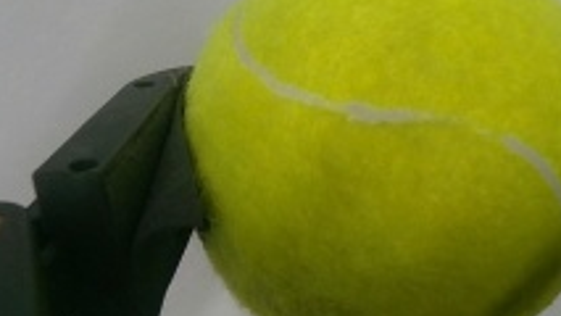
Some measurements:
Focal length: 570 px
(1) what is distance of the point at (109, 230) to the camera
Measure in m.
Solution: about 0.075 m
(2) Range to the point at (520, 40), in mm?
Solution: about 66 mm
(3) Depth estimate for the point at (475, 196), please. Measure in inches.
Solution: about 2.5 in
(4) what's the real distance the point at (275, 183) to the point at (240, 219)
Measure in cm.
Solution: about 0.8 cm
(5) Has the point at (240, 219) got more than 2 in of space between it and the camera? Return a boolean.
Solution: true
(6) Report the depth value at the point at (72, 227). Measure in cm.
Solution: about 7.5 cm
